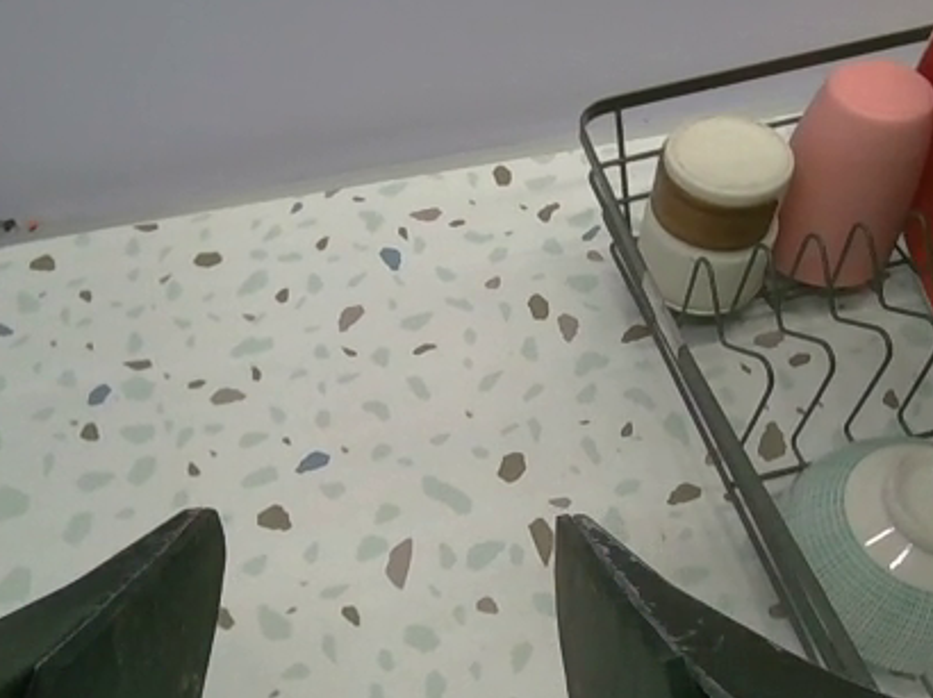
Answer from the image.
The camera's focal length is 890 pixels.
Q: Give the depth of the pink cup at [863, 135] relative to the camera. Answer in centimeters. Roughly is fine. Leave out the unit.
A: 43
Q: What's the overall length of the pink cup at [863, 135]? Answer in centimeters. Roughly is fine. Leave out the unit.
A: 12
